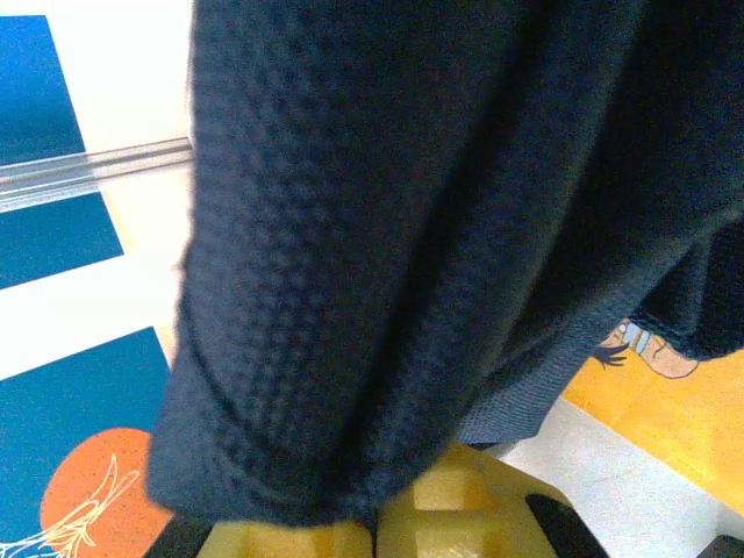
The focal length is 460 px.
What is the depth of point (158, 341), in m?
0.625
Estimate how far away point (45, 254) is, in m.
0.595
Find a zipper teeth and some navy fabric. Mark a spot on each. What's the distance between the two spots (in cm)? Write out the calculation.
Zipper teeth: pixel (42, 180), depth: about 59.7 cm
Navy fabric: pixel (448, 188), depth: about 4.6 cm
Difference in the image plane: about 45.6 cm
Depth difference = 59.7 - 4.6 = 55.1 cm
Straight-line distance = sqrt(difference in the image plane^2 + depth difference^2) = sqrt(45.6^2 + 55.1^2) = 71.5 cm
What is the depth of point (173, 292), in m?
0.649
